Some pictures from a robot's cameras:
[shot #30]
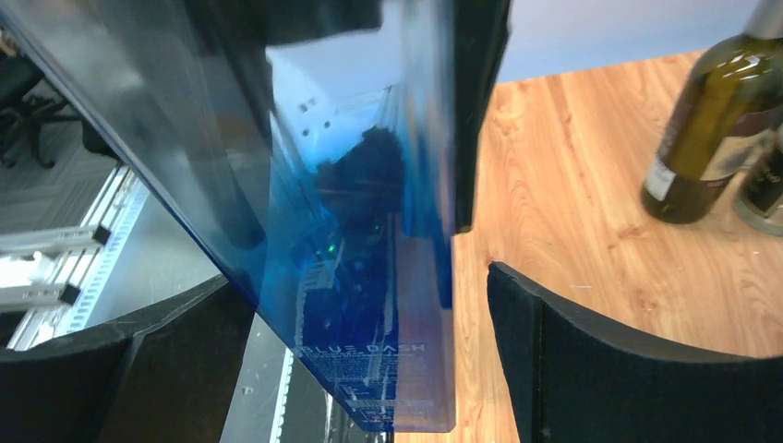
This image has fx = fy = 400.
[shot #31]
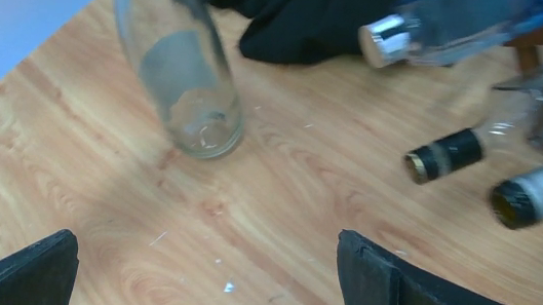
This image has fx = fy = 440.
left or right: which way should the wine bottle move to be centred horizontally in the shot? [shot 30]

left

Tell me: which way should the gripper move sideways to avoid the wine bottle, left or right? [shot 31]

left

